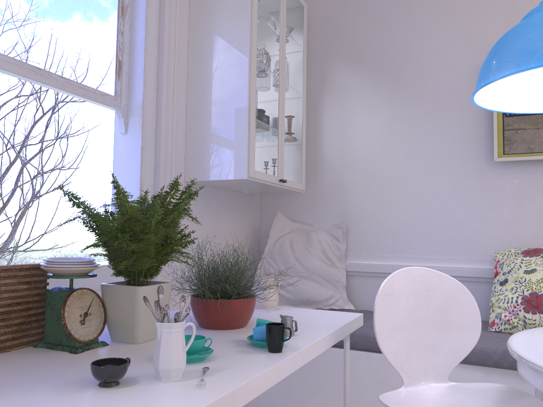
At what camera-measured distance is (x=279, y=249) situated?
3.10 m

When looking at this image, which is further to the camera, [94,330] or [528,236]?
[528,236]

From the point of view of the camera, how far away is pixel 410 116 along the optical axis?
9.89ft

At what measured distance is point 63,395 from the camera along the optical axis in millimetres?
955

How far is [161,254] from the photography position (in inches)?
57.2

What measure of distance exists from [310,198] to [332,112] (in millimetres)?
614

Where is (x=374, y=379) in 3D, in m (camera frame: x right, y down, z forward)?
(0.50, 0.85, 2.27)

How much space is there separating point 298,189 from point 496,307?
132 cm

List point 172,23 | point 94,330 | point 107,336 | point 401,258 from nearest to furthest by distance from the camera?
point 94,330 → point 107,336 → point 172,23 → point 401,258

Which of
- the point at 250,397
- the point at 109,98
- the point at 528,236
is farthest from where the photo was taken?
the point at 528,236

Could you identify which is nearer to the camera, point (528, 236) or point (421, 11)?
point (528, 236)

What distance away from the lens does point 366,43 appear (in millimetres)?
3170

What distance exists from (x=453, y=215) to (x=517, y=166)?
0.45 metres

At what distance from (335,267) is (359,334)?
80 centimetres

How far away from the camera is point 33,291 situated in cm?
136

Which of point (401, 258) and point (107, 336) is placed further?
point (401, 258)

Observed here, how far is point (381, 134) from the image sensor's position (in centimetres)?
308

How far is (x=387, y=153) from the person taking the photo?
3060mm

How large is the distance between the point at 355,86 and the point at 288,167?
0.79 meters

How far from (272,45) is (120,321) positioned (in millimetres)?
1862

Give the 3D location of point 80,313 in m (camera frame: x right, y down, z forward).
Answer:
(-0.54, 0.31, 1.34)

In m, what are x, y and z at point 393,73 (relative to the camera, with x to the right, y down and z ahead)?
(0.80, -0.85, 3.08)

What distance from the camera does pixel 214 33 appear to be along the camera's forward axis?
256 centimetres
